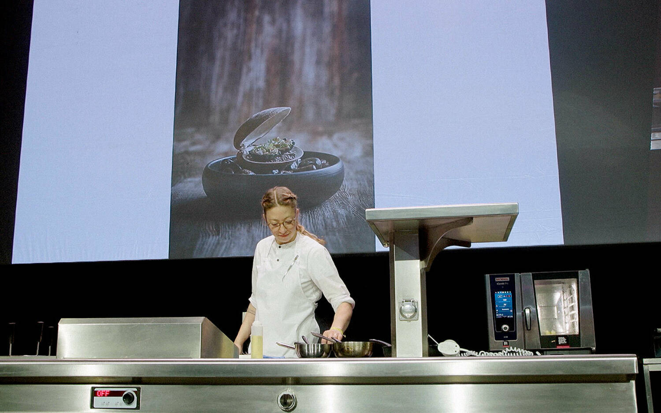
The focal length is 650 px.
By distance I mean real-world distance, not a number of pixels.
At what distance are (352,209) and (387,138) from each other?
0.41 meters

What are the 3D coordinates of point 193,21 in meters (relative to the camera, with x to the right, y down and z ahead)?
(-0.77, -1.04, 3.66)

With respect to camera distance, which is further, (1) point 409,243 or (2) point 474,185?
(2) point 474,185

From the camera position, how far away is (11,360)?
141 centimetres

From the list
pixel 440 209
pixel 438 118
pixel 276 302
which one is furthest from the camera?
pixel 438 118

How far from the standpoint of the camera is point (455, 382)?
123 cm

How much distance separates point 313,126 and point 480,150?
35.0 inches

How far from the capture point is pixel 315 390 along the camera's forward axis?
1.25 metres

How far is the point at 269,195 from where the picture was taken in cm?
270

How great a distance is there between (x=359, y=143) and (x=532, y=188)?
90cm

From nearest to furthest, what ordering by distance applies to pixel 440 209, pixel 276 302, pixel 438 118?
pixel 440 209 < pixel 276 302 < pixel 438 118

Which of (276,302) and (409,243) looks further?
(276,302)

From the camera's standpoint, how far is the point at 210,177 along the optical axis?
3.52 metres

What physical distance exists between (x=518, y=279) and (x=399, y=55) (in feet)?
4.35

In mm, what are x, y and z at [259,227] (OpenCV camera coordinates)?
(-377, 112, 3430)

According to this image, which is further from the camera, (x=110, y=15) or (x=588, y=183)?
(x=110, y=15)

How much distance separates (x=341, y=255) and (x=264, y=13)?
1.43m

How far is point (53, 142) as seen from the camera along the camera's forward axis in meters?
3.64

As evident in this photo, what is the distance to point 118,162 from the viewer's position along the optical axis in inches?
141

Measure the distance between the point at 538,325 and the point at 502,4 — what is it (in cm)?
165

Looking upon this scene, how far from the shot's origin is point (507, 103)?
3271mm

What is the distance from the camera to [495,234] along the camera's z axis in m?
1.82

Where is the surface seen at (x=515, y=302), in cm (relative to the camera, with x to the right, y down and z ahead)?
(84, 44, 294)
